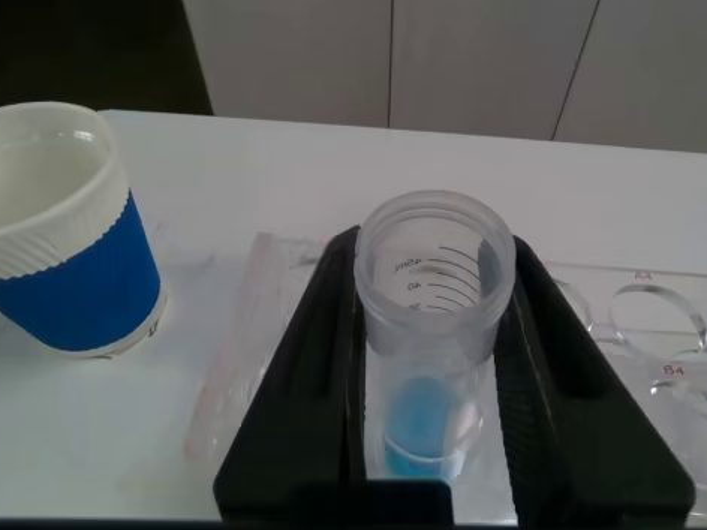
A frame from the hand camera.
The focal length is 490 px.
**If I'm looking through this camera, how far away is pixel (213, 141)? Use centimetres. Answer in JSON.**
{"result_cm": 32.5}

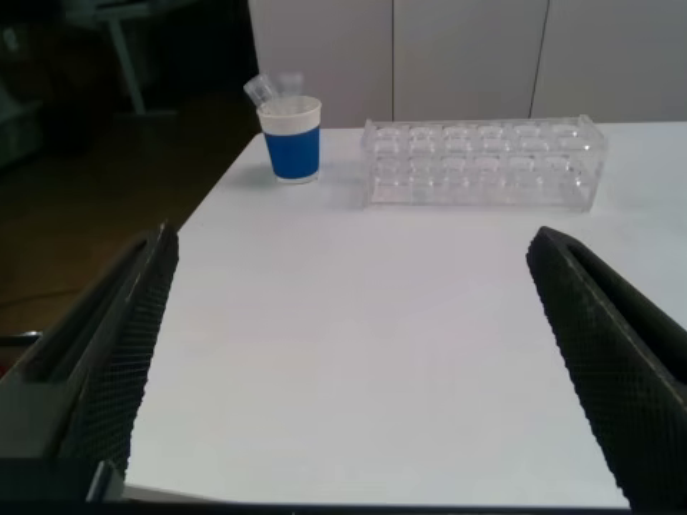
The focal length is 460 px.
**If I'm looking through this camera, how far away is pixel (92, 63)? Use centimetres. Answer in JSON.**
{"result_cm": 308.8}

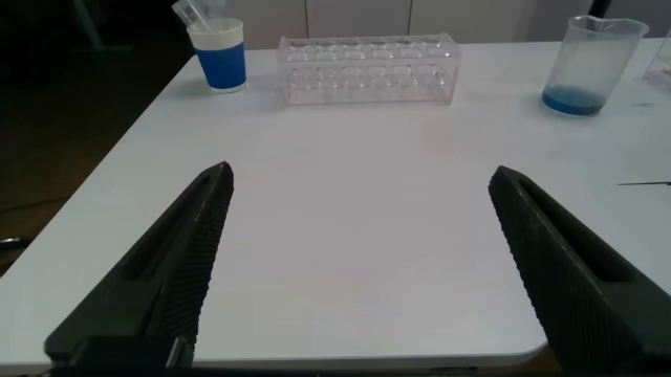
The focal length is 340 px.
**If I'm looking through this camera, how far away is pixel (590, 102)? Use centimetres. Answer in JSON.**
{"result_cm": 42.2}

